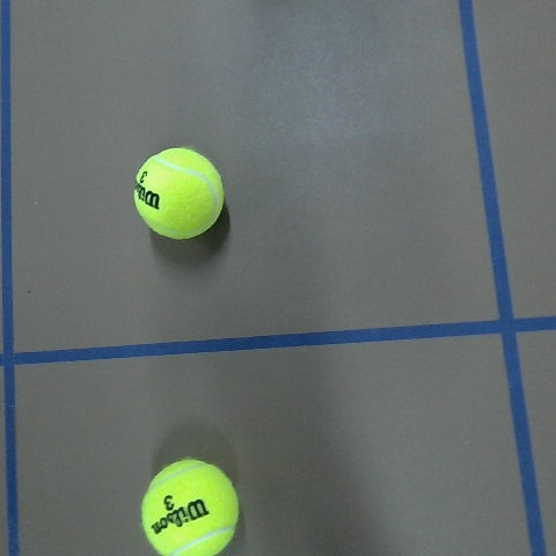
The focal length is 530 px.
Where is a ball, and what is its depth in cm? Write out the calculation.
Pixel: (189, 503)
Edges: (141, 507), (238, 507)
Size in the image = 238 - 141 = 97 px
Physical size ≈ 6.7 cm
Depth = focal length · physical size / size in the image = 530 · 6.7 / 97 = 36.6 cm
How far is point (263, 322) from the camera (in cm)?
42.5
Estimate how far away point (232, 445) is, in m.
0.420
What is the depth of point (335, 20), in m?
0.440
